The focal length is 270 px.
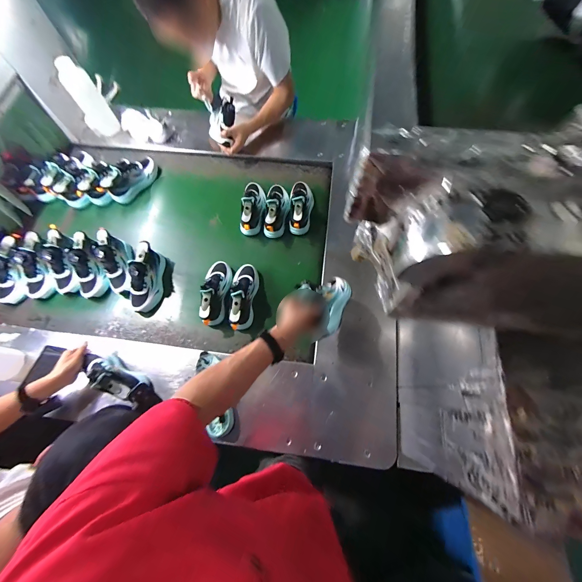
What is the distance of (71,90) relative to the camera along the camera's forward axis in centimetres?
100.0

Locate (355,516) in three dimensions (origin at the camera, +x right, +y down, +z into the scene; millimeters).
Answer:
(316, 1102, 1299)

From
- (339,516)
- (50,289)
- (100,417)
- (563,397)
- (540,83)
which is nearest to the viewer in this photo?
(540,83)

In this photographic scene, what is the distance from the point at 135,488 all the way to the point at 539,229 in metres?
0.370

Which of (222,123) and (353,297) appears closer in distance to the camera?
(353,297)

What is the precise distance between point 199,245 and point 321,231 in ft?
1.522

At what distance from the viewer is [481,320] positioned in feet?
1.199

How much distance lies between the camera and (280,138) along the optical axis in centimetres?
114.1

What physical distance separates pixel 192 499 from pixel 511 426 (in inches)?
15.74

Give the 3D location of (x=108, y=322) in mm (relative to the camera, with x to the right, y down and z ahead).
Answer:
(-621, 107, 903)

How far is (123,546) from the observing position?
6.35 inches

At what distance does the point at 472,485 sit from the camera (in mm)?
407

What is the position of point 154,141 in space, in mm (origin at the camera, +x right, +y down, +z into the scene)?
(-573, -625, 1111)

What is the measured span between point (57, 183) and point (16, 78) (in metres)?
0.322

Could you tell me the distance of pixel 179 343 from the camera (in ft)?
2.806

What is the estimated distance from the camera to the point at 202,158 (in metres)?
1.078

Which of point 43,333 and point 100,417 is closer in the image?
point 100,417

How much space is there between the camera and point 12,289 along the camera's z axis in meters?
0.912

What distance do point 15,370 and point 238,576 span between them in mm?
1076

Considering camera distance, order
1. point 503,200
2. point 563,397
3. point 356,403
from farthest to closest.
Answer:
point 356,403 → point 563,397 → point 503,200

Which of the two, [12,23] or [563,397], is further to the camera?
[12,23]

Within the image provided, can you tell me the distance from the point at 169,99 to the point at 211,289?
1639mm

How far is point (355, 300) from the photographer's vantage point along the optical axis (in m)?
0.829
